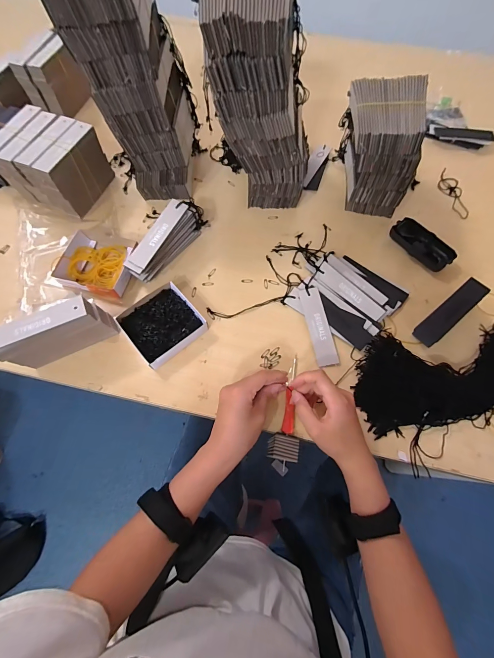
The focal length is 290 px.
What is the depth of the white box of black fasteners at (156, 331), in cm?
44.7
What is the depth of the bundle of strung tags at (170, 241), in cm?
49.1
